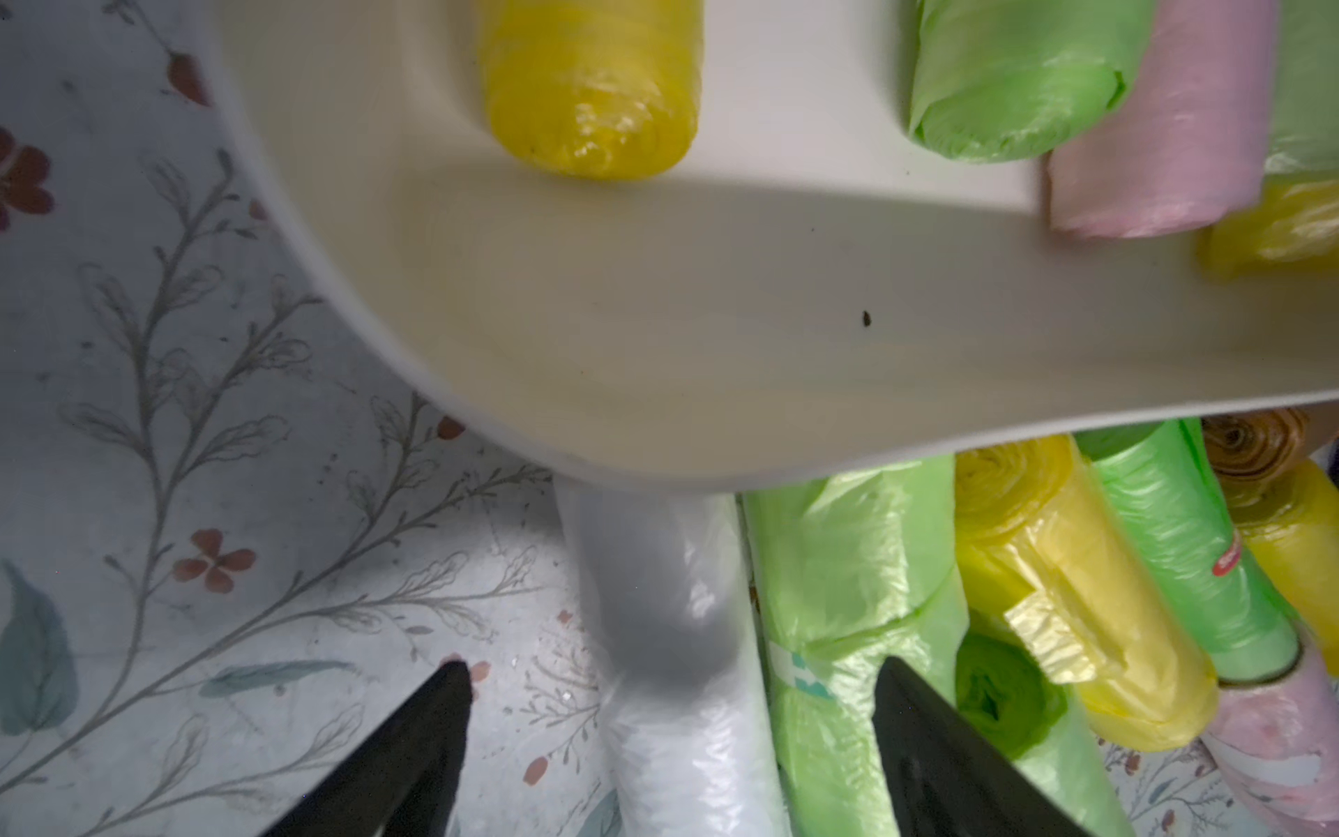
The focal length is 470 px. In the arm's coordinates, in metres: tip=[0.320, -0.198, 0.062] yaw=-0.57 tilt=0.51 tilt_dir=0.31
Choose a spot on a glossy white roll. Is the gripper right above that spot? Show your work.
Glossy white roll: at (657, 550)
Going straight down, the gripper lands at: (663, 673)
Gap right in the image ≈ -0.002 m
Gap up in the image ≈ 0.026 m
Image right, in the arm's axes = (cos(yaw), sin(yaw)) = (cos(-0.57), sin(-0.57)) = (0.842, -0.540)
Image up, in the arm's axes = (-sin(yaw), cos(yaw)) = (0.540, 0.842)
Move = gap right × image right + gap up × image up = -0.002 × (0.842, -0.540) + 0.026 × (0.540, 0.842) = (0.012, 0.023) m
Target = tip + move = (0.320, -0.198) + (0.012, 0.023) = (0.332, -0.175) m
Length of the move = √(0.012² + 0.023²) = 0.026 m
Lined up (within 0.02 m)? 0.026 ≥ 0.02, so no
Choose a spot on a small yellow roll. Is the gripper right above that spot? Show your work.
Small yellow roll: at (593, 68)
Going straight down, the gripper lands at: (663, 673)
Gap right in the image ≈ -0.016 m
Gap up in the image ≈ 0.108 m
Image right, in the arm's axes = (cos(yaw), sin(yaw)) = (cos(-0.57), sin(-0.57)) = (0.842, -0.540)
Image up, in the arm's axes = (-sin(yaw), cos(yaw)) = (0.540, 0.842)
Move = gap right × image right + gap up × image up = -0.016 × (0.842, -0.540) + 0.108 × (0.540, 0.842) = (0.045, 0.100) m
Target = tip + move = (0.320, -0.198) + (0.045, 0.100) = (0.365, -0.098) m
Length of the move = √(0.045² + 0.100²) = 0.110 m
Lined up (within 0.02 m)? 0.110 ≥ 0.02, so no
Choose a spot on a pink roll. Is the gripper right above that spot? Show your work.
Pink roll: at (1164, 167)
Going straight down, the gripper lands at: (663, 673)
Gap right in the image ≈ 0.151 m
Gap up in the image ≈ 0.115 m
Image right, in the arm's axes = (cos(yaw), sin(yaw)) = (cos(-0.57), sin(-0.57)) = (0.842, -0.540)
Image up, in the arm's axes = (-sin(yaw), cos(yaw)) = (0.540, 0.842)
Move = gap right × image right + gap up × image up = 0.151 × (0.842, -0.540) + 0.115 × (0.540, 0.842) = (0.189, 0.015) m
Target = tip + move = (0.320, -0.198) + (0.189, 0.015) = (0.509, -0.183) m
Length of the move = √(0.189² + 0.015²) = 0.190 m
Lined up (within 0.02 m)? 0.190 ≥ 0.02, so no
